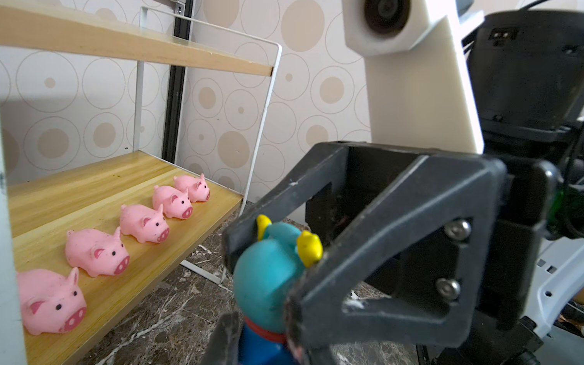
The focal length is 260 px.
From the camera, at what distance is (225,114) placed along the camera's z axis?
73.5 cm

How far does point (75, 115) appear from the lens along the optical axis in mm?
497

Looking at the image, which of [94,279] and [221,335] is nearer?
[221,335]

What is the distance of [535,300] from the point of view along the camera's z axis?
35.1 cm

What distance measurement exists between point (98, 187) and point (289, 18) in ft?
1.804

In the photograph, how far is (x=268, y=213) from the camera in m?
0.105

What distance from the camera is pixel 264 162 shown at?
0.748 m

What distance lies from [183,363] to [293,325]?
0.332m

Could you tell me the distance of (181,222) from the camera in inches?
11.35

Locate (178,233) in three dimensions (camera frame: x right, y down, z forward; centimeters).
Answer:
(-12.4, 5.1, 27.0)

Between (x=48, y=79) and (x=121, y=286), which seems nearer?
(x=121, y=286)

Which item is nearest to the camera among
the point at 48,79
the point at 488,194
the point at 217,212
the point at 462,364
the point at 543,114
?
the point at 488,194

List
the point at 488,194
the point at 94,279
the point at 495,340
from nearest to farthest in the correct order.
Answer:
the point at 488,194, the point at 94,279, the point at 495,340

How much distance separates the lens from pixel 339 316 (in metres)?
0.075

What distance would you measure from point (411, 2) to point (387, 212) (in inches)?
2.84

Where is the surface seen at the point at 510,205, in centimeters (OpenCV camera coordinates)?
(8.2, 0.8, 10.7)

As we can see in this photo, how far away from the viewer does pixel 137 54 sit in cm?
11.8

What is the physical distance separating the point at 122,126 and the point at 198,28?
320 mm

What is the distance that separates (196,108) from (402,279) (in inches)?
30.11

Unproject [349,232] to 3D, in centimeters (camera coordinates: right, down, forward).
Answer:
(1.7, 1.4, 8.0)

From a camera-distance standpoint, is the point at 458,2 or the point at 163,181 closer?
the point at 458,2

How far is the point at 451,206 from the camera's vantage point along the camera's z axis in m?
0.087

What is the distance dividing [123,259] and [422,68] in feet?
0.769
